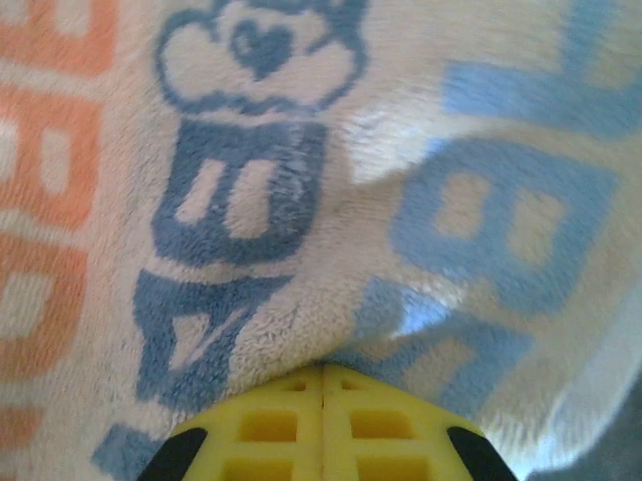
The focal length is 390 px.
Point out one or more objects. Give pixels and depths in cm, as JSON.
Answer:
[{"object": "cloth", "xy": [301, 230], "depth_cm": 8.8}]

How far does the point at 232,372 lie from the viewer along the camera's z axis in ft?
0.267

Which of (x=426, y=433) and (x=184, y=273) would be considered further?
(x=184, y=273)

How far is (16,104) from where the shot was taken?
0.310 feet

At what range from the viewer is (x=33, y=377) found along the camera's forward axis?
0.095m

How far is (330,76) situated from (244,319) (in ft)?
0.186

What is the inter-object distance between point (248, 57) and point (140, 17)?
2.8 centimetres

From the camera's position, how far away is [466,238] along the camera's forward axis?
8.3cm

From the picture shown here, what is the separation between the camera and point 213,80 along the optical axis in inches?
3.58

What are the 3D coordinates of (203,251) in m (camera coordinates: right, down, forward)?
(-0.027, 0.003, 0.088)

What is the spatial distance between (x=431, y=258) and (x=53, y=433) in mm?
102

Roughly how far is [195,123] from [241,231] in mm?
28

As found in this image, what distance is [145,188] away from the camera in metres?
0.093

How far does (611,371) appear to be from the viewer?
82 millimetres

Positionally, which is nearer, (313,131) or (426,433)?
(426,433)

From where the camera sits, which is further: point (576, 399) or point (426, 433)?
point (576, 399)

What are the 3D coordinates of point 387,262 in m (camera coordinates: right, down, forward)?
(0.013, 0.005, 0.082)

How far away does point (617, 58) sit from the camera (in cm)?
7.8
